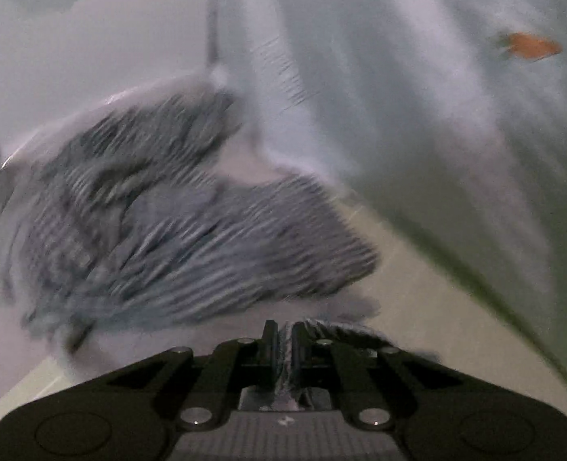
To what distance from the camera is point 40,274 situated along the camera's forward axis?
8.18 inches

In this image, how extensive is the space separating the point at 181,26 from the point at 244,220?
1.234 feet

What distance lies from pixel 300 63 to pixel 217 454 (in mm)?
456

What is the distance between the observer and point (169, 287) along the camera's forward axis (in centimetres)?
22.7

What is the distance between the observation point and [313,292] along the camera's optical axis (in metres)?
0.264

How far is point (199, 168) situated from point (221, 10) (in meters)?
0.337

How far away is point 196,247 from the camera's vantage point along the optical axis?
246 mm

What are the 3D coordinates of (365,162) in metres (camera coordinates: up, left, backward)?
(0.098, -0.115, -0.413)

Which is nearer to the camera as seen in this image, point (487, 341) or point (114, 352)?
point (114, 352)

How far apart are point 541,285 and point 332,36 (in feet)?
1.359

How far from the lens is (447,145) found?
0.998 feet

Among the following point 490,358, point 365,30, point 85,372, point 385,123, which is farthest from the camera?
point 385,123

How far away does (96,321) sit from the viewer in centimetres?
20.8

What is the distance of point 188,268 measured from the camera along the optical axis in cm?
23.6

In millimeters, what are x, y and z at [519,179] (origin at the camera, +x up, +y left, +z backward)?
(63, -259, -257)

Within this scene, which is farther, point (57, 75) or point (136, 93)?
point (136, 93)

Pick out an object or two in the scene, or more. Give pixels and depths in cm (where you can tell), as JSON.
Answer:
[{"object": "grey-blue striped garment", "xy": [189, 222]}, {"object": "pale quilt", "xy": [407, 84], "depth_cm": 30.3}]

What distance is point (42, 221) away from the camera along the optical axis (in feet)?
0.733
